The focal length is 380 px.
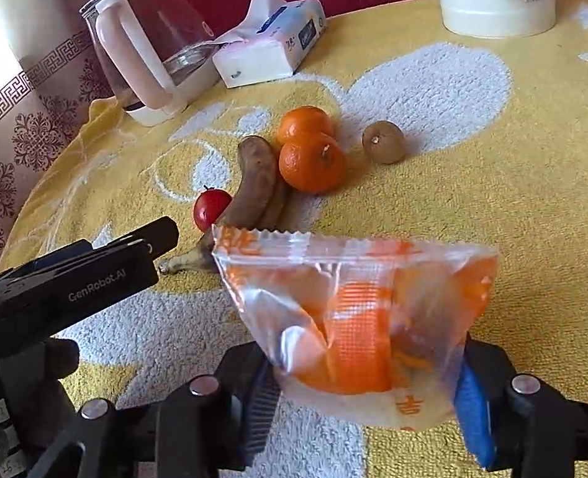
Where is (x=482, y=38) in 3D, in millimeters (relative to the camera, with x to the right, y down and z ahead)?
(169, -187, 287)

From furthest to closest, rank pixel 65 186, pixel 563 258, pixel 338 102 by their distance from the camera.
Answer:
1. pixel 65 186
2. pixel 338 102
3. pixel 563 258

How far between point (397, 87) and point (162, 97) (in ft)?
0.832

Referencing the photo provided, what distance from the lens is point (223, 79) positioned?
1.344 ft

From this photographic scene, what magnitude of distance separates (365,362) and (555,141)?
0.188 m

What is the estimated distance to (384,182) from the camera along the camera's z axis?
0.715 feet

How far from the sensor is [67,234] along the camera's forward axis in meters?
0.348

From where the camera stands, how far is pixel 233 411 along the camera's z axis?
8.1 cm

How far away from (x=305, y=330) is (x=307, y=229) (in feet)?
0.433

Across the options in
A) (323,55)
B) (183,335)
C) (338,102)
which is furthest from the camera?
(323,55)

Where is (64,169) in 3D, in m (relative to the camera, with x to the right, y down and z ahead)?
(-0.334, -0.091, 0.470)

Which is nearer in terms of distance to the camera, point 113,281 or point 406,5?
point 113,281

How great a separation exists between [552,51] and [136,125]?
19.58 inches

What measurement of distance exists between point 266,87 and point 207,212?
0.675ft

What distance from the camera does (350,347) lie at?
8.5 centimetres

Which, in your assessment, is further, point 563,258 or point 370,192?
point 370,192

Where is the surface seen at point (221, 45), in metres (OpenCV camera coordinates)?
(-0.090, -0.217, 0.392)

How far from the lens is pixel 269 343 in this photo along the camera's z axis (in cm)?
9.8

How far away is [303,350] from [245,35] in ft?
1.253

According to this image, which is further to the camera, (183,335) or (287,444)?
(183,335)

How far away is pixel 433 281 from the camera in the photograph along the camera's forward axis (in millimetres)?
85

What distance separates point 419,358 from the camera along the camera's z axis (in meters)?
0.086

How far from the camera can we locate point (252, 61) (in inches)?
14.75
